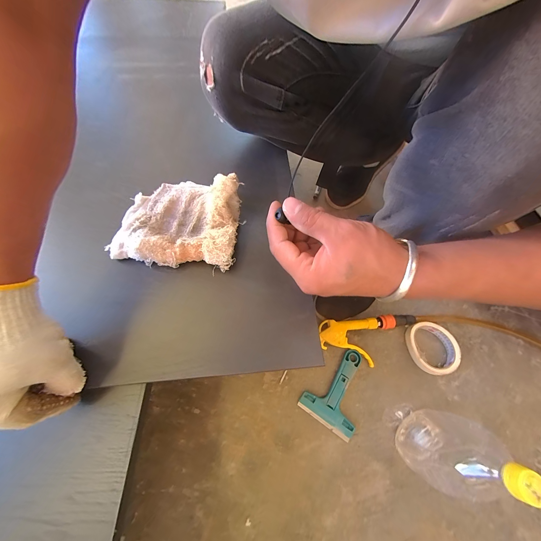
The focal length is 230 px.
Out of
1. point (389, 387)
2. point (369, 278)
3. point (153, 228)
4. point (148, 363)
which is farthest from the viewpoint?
point (389, 387)

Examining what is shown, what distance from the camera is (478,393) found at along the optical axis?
0.429 metres

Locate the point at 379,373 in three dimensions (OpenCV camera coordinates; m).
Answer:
(0.212, 0.200, 0.448)

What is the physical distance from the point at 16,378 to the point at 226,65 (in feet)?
1.284

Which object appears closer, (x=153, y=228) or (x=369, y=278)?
(x=369, y=278)

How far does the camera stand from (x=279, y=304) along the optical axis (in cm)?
31.5

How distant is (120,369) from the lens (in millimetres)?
268

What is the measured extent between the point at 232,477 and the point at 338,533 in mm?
177

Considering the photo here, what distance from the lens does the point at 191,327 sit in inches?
11.70

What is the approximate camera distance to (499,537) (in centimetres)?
34.8

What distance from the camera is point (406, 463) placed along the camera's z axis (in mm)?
376

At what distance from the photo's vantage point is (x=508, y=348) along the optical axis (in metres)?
0.468

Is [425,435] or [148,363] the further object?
[425,435]

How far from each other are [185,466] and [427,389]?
0.452 m

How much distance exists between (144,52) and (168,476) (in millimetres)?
1048

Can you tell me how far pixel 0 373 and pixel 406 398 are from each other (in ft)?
1.804

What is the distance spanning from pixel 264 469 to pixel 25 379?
359 millimetres

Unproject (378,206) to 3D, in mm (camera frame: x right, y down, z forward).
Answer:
(296, -177, 631)

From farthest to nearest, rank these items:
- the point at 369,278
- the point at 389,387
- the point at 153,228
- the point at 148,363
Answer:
1. the point at 389,387
2. the point at 153,228
3. the point at 148,363
4. the point at 369,278

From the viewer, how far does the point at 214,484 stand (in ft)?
1.208

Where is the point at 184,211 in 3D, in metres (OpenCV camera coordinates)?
(-0.133, -0.090, 0.354)

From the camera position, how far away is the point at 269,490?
1.207ft

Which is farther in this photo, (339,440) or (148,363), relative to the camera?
(339,440)
